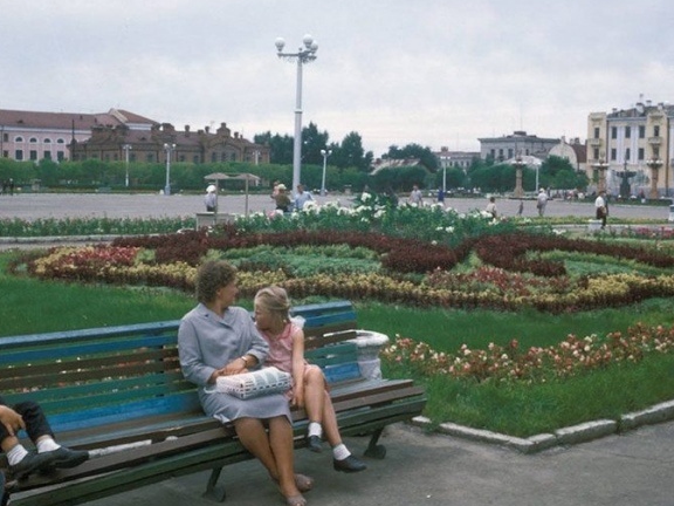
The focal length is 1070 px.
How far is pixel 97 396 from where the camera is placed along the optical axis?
564cm

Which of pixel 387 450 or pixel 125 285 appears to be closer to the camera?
pixel 387 450

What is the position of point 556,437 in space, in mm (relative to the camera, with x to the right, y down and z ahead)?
(1402, 1178, 6821)

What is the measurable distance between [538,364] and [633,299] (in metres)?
5.09

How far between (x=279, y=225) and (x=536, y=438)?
12760 mm

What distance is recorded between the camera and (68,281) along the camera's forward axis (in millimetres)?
14611

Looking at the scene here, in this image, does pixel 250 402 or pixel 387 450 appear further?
pixel 387 450

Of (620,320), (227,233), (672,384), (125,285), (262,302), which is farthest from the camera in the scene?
(227,233)

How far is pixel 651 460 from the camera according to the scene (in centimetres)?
656

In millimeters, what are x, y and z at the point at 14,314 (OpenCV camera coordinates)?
(-3279, 625, 11015)

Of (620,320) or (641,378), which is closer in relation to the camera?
(641,378)

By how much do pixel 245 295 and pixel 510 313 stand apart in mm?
3198

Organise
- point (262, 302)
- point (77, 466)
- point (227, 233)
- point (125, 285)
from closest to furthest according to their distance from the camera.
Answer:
point (77, 466), point (262, 302), point (125, 285), point (227, 233)

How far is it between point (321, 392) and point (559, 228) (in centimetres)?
2760

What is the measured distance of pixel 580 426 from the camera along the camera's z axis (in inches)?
277

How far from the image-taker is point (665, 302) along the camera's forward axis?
1336 cm

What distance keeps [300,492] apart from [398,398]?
3.74 ft

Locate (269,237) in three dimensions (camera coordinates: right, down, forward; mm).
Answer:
(-1078, -254, 17240)

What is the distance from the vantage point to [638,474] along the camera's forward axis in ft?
20.4

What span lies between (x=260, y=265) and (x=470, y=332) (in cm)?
514

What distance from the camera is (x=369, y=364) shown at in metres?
7.36

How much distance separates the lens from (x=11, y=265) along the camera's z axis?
16.5 metres

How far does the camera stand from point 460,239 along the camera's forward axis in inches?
689
